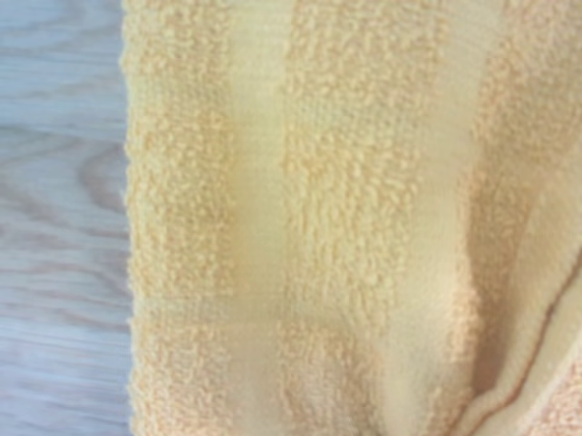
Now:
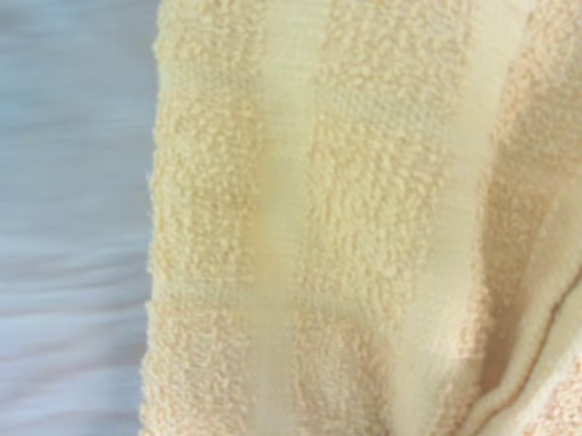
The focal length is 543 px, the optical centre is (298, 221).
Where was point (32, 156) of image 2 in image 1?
out of view
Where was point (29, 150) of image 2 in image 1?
out of view
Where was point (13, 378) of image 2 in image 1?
out of view
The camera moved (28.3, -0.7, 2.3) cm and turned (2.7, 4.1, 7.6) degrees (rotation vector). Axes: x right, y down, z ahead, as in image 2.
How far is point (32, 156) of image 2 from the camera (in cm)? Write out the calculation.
In image 1: out of view, so can't triangulate
Estimated depth ≈ 14.9 cm
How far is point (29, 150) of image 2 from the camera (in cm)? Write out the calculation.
In image 1: out of view, so can't triangulate
Estimated depth ≈ 14.9 cm
